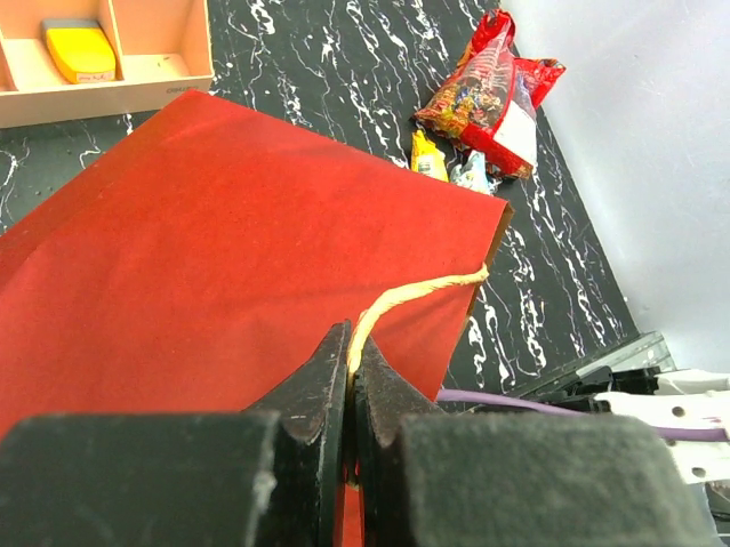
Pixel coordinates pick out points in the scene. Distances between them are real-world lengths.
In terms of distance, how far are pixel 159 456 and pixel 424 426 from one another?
19mm

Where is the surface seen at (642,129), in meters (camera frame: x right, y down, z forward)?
(0.461, -0.239, 0.746)

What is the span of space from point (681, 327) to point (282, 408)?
0.871 m

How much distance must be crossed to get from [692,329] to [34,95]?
0.923m

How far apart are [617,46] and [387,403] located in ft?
2.963

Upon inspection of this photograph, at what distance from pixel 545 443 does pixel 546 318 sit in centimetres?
66.1

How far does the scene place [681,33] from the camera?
691 millimetres

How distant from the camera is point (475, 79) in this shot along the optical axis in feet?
2.012

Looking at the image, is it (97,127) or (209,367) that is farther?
(97,127)

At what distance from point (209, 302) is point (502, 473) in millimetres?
175

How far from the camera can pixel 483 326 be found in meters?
0.571

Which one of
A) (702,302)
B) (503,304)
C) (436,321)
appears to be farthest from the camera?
(702,302)

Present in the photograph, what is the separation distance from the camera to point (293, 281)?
192mm

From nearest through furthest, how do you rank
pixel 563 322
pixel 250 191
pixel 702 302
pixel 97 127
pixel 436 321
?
pixel 436 321 → pixel 250 191 → pixel 97 127 → pixel 563 322 → pixel 702 302

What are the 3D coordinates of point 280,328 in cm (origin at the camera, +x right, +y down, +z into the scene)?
(-3.4, 2.2, 18.0)

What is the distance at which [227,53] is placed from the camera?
0.500 m

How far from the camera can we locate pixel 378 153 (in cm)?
57.2

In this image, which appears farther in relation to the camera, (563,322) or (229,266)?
(563,322)

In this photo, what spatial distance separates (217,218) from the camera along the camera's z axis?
0.700 ft

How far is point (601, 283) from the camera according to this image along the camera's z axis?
748 mm

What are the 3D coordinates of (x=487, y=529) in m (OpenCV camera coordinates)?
(0.008, 0.016, 0.028)

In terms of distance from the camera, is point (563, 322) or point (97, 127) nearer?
point (97, 127)

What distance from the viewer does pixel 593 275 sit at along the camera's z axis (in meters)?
0.743
